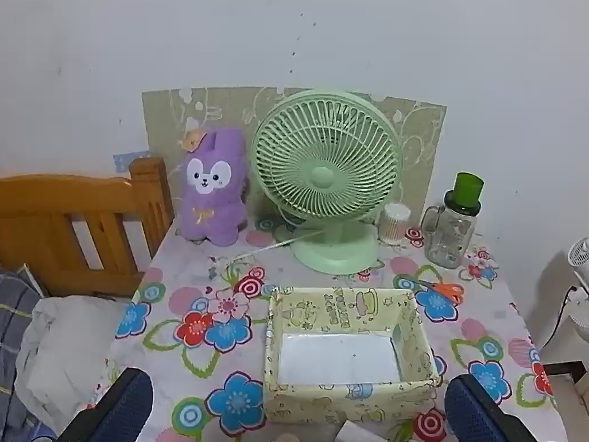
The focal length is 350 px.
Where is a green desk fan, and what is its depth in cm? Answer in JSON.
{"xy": [325, 154], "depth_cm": 44.9}
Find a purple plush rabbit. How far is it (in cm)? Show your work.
Pixel: (213, 214)
Opposite edges: (212, 243), (215, 129)
Size in pixels = √((215 - 212)² + (243 - 129)²) = 114 px
Real size ≈ 22.4 cm
Distance = focal length · real size / size in pixels = 350 · 22.4 / 114 = 68.8 cm
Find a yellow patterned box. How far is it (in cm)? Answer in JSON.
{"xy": [351, 354], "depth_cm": 49.9}
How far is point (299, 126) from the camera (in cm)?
43.7
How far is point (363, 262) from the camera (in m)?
0.656
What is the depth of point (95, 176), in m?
0.711
